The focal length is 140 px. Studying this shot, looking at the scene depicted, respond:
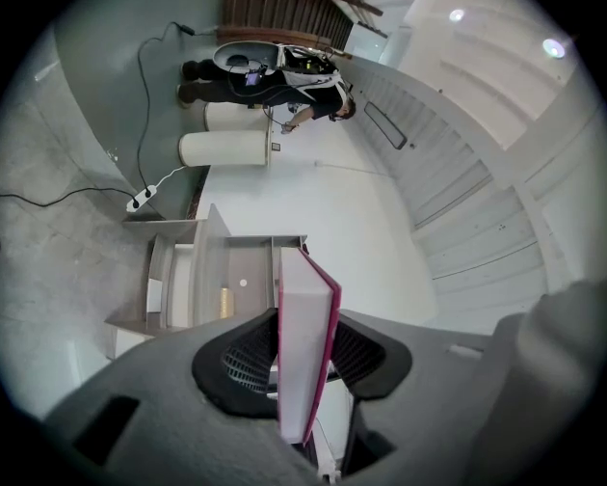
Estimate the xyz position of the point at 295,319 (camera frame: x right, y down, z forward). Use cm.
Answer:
(-0.5, 4.7, 8.3)

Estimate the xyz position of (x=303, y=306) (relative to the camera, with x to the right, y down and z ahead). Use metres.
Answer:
(0.000, 0.038, 0.083)

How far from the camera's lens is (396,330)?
0.213 ft

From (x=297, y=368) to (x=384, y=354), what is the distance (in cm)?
7.1

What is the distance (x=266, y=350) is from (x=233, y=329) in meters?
0.035

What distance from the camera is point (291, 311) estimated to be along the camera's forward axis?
0.272 feet

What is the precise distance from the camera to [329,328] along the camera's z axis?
0.084 meters

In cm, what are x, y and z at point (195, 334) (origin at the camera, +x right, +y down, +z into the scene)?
(-5.9, 5.0, 6.1)

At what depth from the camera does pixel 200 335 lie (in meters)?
0.061

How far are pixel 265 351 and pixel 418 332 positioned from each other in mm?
98

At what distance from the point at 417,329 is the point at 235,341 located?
9.8 cm

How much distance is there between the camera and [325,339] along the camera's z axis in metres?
0.085

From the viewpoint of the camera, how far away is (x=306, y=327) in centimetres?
8.4

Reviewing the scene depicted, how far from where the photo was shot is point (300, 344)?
86 mm

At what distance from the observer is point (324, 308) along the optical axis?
0.082 metres

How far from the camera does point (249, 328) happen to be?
0.247 feet
